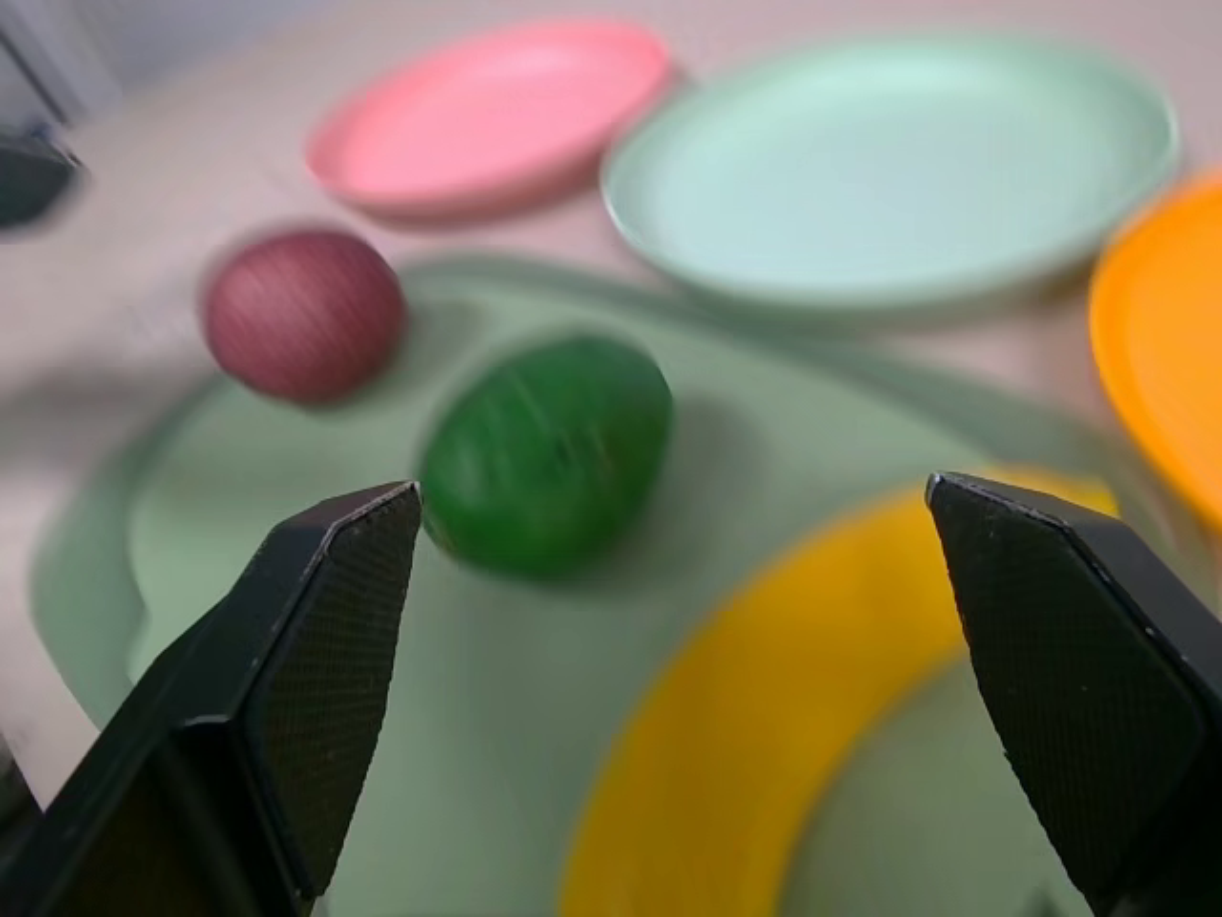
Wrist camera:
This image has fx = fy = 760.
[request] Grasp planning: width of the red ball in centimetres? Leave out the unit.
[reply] 6
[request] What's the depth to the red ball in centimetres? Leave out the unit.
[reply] 23
